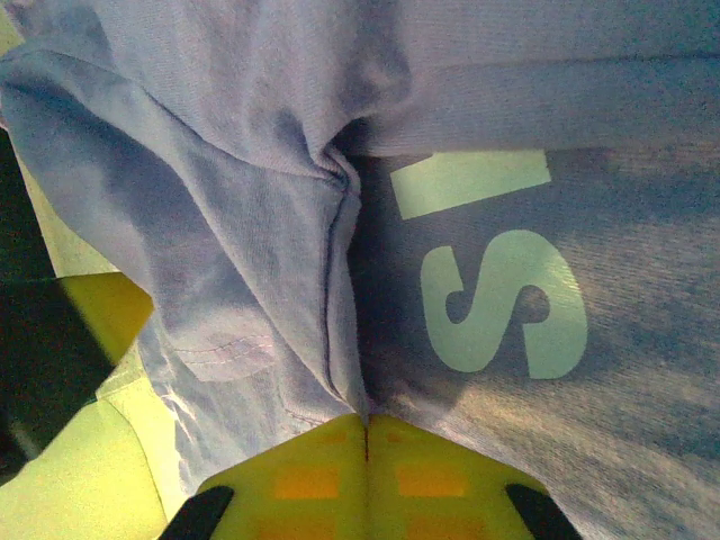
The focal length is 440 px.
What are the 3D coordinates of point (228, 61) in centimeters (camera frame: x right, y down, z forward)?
(-2.9, -4.6, 9.4)

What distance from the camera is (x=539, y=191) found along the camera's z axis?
6.9 cm

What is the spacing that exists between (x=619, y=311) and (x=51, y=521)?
44.0 cm

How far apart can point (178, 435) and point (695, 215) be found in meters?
0.255

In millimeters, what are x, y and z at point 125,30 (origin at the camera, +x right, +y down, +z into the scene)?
(-64, -66, 118)

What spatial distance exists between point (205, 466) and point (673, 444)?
214mm

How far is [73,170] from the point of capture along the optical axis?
14.1 centimetres

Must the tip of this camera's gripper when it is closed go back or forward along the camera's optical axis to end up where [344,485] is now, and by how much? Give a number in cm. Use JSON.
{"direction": "back", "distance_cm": 2.9}

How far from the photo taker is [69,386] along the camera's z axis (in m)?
0.142

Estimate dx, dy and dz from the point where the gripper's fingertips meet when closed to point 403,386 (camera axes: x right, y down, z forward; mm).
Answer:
(9, -7, 14)

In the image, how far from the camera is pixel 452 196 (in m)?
0.081

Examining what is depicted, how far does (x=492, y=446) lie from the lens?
3.68 inches

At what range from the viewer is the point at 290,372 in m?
0.117

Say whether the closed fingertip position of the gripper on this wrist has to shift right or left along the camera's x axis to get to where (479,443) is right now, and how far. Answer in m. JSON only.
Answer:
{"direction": "right", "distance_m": 0.024}

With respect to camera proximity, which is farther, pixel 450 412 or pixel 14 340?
pixel 14 340

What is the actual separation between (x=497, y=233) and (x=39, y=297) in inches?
5.51

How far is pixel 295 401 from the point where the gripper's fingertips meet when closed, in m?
0.032

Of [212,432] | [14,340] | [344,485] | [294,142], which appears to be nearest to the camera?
[344,485]

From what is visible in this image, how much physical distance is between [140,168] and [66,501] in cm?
35.0

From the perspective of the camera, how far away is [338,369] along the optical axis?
0.322 ft

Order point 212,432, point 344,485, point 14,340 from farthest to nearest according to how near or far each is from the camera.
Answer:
point 212,432 → point 14,340 → point 344,485

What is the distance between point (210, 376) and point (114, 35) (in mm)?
109

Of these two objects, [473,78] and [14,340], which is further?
[14,340]

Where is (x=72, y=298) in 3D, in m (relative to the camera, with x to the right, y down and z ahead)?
(-0.095, 0.008, 0.144)

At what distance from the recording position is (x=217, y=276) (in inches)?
4.98

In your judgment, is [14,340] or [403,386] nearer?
[403,386]

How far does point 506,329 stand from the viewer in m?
0.082
